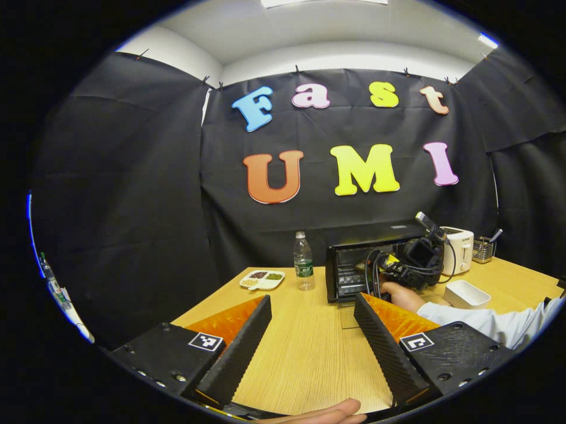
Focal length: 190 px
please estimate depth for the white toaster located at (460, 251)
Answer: 36.9 cm
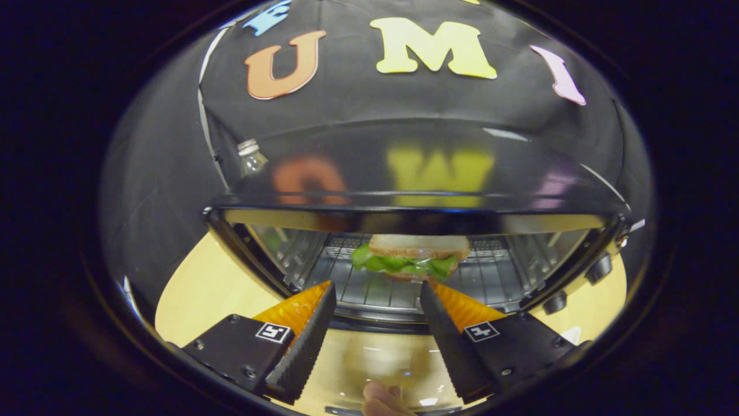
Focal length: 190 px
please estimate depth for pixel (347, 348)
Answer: 16.5 cm
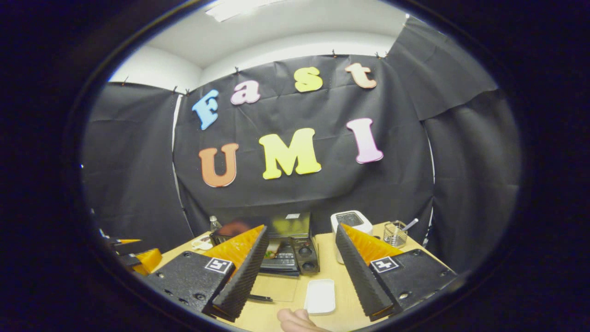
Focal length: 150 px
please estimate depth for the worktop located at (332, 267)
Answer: 41.7 cm
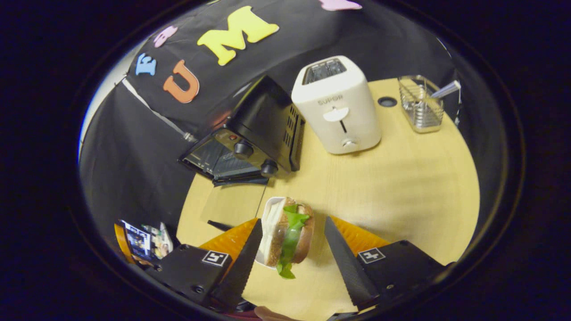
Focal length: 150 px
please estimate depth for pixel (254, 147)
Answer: 22.6 cm
